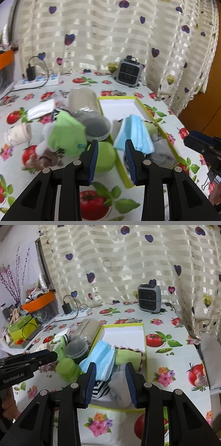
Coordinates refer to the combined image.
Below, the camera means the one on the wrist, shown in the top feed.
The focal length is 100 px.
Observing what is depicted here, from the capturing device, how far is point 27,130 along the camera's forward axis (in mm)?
198

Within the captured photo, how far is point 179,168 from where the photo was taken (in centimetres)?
6.0

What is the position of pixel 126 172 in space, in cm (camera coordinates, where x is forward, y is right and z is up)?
(17.0, 3.1, -11.5)

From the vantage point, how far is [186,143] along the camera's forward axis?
12.7 cm

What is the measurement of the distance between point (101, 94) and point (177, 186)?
403 mm

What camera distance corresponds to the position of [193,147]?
0.379ft

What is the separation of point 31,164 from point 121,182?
0.208 m

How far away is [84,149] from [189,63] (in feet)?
3.168

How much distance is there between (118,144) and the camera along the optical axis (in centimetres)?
20.1

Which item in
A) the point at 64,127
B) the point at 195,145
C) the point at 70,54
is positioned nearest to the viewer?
the point at 195,145

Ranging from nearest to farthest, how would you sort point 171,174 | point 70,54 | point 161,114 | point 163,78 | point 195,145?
1. point 171,174
2. point 195,145
3. point 161,114
4. point 70,54
5. point 163,78

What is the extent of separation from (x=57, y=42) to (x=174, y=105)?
1.104 metres

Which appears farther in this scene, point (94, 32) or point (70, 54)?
point (70, 54)

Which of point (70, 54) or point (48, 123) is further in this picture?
point (70, 54)

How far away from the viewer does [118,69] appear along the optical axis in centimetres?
50.8

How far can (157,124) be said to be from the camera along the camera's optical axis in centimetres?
29.4

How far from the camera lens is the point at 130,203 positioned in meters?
0.144

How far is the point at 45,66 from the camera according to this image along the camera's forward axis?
0.473 meters

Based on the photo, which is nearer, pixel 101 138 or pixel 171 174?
pixel 171 174

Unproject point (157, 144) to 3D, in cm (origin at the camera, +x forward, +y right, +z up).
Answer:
(20.9, 10.5, -7.4)

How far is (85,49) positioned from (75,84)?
0.204m

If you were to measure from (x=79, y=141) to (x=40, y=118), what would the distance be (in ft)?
0.557

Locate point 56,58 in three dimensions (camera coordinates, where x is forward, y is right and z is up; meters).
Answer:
(0.475, -0.296, 0.291)
